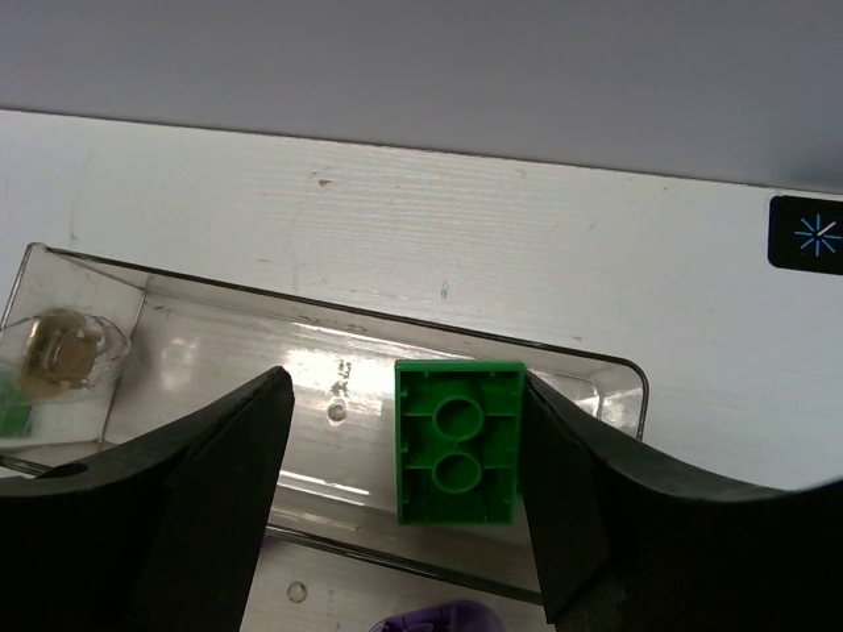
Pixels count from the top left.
Operator: Which side of the fingers is the green brick located at (459, 441) on, and how far over?
Robot: right by 0.6 inches
Operator: What distance separates the green brick located at (459, 441) from the camera?
Robot: 5.3 inches
